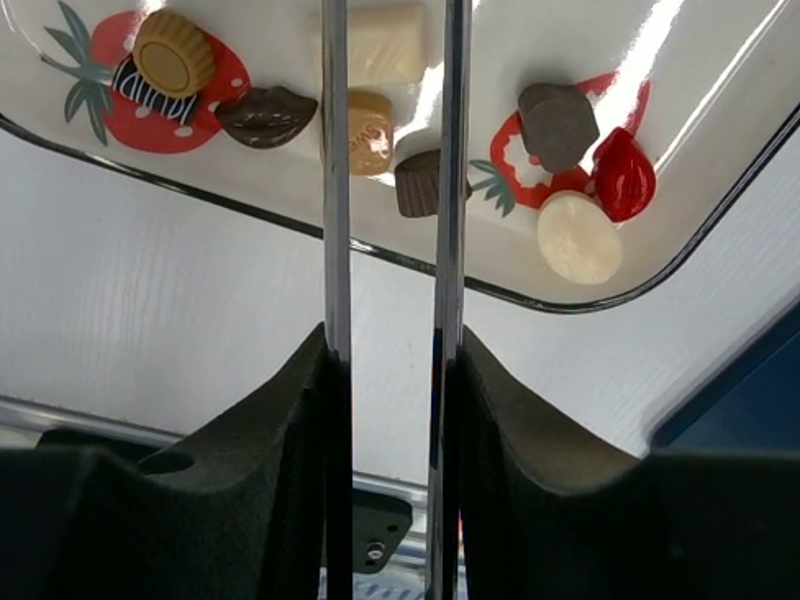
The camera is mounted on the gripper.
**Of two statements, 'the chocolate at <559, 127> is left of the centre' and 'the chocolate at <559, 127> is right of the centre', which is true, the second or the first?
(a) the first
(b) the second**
b

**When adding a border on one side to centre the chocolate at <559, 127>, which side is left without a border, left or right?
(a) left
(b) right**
a

